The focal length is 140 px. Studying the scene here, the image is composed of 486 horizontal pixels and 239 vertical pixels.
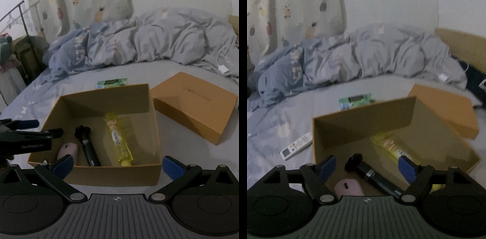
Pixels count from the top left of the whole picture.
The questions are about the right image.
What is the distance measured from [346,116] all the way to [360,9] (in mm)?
1175

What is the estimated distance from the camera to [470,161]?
8.50 inches

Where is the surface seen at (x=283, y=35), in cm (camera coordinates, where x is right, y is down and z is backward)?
(-77.9, -78.9, -93.2)

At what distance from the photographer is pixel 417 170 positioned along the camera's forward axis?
0.103 meters

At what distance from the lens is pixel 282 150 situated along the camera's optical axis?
36.9cm

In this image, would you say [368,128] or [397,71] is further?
[397,71]

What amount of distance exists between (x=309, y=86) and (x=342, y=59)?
0.787ft

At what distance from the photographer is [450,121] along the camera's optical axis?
38.9 cm

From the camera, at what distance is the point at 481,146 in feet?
1.136

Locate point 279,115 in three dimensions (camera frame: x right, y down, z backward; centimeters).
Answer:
(-40.4, -2.3, -54.6)

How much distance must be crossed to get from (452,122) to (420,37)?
89.1 cm

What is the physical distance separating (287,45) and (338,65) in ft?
2.497

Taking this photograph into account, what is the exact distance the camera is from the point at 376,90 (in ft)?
2.218

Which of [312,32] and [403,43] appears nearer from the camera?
[403,43]

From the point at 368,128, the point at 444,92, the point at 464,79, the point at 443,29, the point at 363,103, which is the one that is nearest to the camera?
the point at 368,128

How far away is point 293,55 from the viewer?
2.370 ft

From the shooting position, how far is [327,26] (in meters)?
0.991
